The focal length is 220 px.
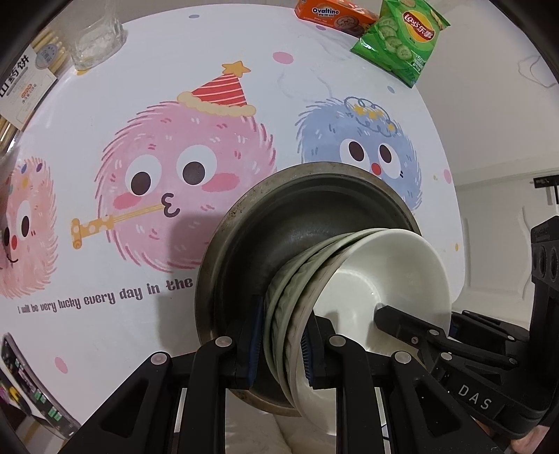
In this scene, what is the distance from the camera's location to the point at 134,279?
0.14 m

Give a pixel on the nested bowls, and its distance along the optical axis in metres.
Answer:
(377, 279), 0.136 metres

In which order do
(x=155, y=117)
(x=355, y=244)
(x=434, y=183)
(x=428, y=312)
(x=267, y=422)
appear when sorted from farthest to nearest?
(x=434, y=183), (x=267, y=422), (x=155, y=117), (x=428, y=312), (x=355, y=244)

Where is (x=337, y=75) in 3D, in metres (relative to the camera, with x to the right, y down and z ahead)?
(0.069, -0.207, 0.198)

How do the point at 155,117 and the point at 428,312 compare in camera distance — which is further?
the point at 155,117

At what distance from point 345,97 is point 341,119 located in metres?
0.04

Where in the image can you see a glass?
(97, 38)

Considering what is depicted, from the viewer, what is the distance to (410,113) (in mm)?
236

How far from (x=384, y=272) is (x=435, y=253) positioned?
0.125ft

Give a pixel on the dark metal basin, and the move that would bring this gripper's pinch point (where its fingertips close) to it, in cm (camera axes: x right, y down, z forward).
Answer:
(279, 223), offset (-0.1, -4.8, 0.3)

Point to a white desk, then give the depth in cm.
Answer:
(244, 77), 16.4 cm

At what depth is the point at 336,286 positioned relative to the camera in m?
0.13

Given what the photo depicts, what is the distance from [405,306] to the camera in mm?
130

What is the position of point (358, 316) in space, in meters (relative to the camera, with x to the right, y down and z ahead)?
(0.053, 0.049, 0.138)

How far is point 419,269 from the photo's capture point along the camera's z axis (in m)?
0.11

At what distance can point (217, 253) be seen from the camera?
0.11 metres

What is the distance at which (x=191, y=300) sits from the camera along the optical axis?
0.15m

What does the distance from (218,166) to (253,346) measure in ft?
0.44

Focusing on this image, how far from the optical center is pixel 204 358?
6.8cm

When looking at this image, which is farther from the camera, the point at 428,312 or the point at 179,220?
the point at 179,220

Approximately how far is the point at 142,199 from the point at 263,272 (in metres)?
0.11
